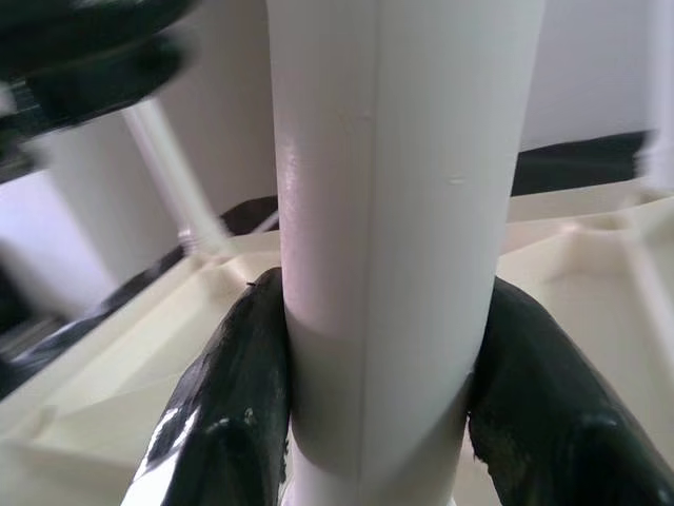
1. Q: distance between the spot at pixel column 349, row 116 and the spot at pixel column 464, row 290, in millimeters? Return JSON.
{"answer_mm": 29}
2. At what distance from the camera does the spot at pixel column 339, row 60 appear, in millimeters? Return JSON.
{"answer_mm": 53}
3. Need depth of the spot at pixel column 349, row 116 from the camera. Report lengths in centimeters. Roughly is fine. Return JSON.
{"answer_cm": 5}
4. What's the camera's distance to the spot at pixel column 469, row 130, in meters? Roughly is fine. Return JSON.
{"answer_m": 0.05}
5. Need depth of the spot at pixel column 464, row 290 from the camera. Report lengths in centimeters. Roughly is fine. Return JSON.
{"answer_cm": 6}
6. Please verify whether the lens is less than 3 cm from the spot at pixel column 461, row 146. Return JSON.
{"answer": false}
